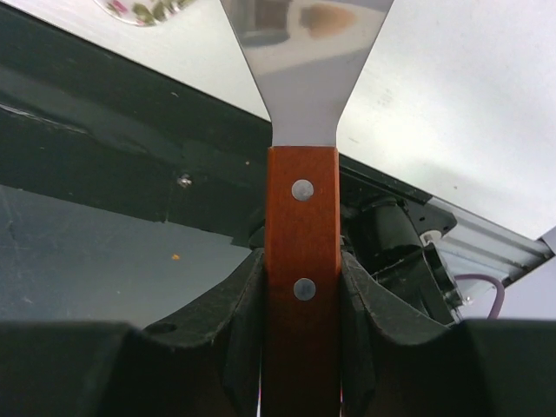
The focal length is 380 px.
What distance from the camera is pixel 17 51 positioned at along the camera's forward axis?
0.226 meters

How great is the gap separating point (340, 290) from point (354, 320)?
2.9 cm

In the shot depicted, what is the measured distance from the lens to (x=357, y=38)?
13.1cm

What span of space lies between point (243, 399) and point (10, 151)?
27.1cm

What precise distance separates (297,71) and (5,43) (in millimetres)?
186

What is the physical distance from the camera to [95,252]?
359 millimetres

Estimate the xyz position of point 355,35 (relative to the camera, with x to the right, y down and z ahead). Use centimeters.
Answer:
(2.7, -6.1, 13.0)

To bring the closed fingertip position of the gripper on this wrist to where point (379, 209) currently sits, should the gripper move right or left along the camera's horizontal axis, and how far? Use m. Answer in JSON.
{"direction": "right", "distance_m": 0.081}

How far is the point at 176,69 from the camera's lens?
24.5cm

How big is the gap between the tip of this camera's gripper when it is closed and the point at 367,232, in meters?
0.189

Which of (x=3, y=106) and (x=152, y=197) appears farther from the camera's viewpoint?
(x=152, y=197)

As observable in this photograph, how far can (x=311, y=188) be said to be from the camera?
0.411 feet

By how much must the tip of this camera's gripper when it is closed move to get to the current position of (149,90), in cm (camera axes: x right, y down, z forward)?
(-9.3, -9.5, 10.4)

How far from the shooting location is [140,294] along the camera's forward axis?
1.380ft

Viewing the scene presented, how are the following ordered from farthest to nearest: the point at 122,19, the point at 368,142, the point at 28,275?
the point at 28,275 → the point at 368,142 → the point at 122,19

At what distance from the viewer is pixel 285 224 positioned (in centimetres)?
12.2

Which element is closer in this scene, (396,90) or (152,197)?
(396,90)

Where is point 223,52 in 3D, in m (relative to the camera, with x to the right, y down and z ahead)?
(-0.034, -0.098, 0.241)

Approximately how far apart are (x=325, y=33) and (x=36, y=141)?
0.746 ft

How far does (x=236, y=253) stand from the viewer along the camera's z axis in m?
0.390

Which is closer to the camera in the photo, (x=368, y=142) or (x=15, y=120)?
(x=15, y=120)

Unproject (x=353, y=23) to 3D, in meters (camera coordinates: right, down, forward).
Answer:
(0.026, -0.063, 0.127)

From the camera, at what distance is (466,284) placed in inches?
20.84

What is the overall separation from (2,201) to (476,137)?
0.390m

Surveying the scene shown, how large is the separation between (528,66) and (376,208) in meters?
0.164

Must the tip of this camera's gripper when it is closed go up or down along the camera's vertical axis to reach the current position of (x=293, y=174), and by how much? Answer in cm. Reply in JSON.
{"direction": "up", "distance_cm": 3.0}

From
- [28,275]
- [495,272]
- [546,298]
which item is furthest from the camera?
[495,272]
